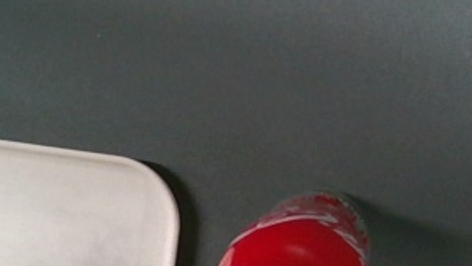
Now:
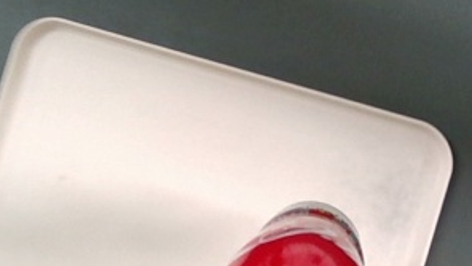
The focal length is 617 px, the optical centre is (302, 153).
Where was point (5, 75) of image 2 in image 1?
out of view
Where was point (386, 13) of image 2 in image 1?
out of view
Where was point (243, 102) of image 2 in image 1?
out of view
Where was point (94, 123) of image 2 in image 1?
out of view
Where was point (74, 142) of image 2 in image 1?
out of view
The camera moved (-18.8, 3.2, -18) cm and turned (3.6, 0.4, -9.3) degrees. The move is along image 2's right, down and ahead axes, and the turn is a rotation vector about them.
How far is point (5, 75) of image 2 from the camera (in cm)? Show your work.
Same point in image 1: out of view, so can't triangulate
Depth by eye ≈ 52.6 cm
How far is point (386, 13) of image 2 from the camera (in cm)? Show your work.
Same point in image 1: out of view, so can't triangulate
Depth by eye ≈ 50.3 cm
